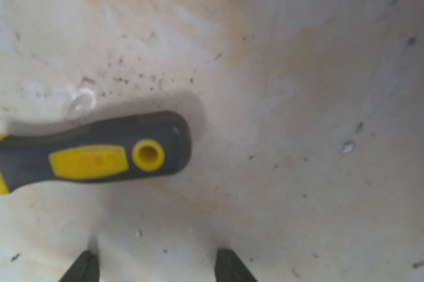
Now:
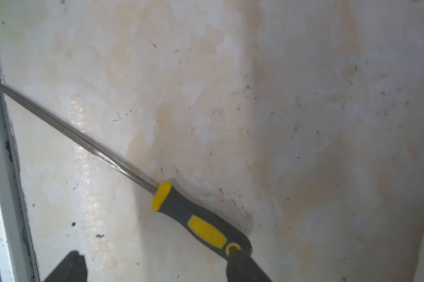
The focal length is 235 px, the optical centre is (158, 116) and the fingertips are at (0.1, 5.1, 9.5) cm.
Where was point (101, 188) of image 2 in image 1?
out of view
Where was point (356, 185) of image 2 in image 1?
out of view
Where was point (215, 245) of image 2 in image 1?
[115, 171]
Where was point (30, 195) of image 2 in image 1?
out of view
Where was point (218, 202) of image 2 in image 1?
[99, 100]
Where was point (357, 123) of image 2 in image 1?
out of view
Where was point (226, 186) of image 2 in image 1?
[88, 65]
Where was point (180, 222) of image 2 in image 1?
[50, 179]
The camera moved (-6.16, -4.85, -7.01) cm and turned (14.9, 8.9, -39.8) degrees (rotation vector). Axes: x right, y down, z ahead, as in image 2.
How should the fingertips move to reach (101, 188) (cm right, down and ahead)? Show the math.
Same point in image 1: out of view, so can't triangulate
Depth ~ 13.9 cm
Right of the camera ~ -3.4 cm
Down from the camera ~ 4.0 cm
Offset = (right, down, depth) - fingertips = (-3.4, 4.0, 13.9) - (0.1, 5.1, 9.5) = (-3.5, -1.1, 4.4) cm
Would closing now pinch that exact spot? no
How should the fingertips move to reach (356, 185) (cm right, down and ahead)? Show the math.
Same point in image 1: out of view, so can't triangulate
Depth ~ 13.4 cm
Right of the camera ~ 11.4 cm
Down from the camera ~ 3.7 cm
Offset = (right, down, depth) - fingertips = (11.4, 3.7, 13.4) - (0.1, 5.1, 9.5) = (11.3, -1.4, 3.9) cm
Would closing now pinch that exact spot? no
